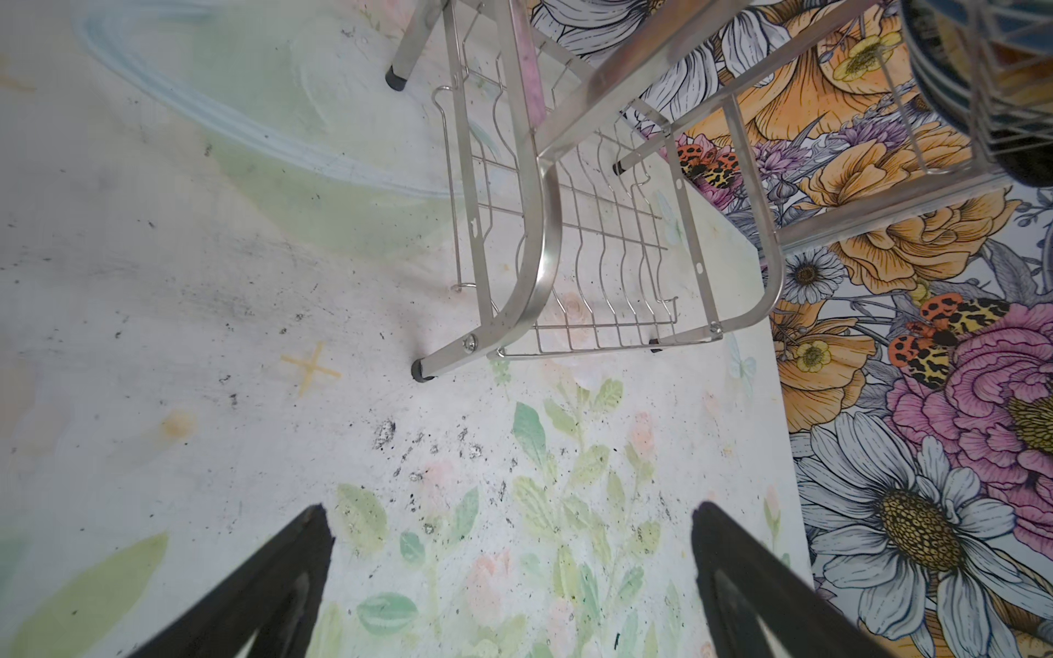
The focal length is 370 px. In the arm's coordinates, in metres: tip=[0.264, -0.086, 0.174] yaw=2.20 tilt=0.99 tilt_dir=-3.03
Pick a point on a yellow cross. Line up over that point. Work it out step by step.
Yellow cross: at (309, 366)
Where the gripper would land: (342, 492)
Error right in the image ≈ -0.029 m
Error up in the image ≈ 0.066 m
Image right, in the arm's axes = (cos(yaw), sin(yaw)) = (cos(2.20), sin(2.20)) = (-0.589, 0.808)
Image up, in the arm's axes = (-sin(yaw), cos(yaw)) = (-0.808, -0.589)
Move = error right · image right + error up · image up = -0.029 · (-0.589, 0.808) + 0.066 · (-0.808, -0.589) = (-0.036, -0.062) m
Target = tip + move = (0.264, -0.086) + (-0.036, -0.062) = (0.228, -0.148) m
Distance to move = √((-0.036)² + (-0.062)²) = 0.072 m
Lined up before moving (within 0.02 m)? 0.072 ≥ 0.02, so no
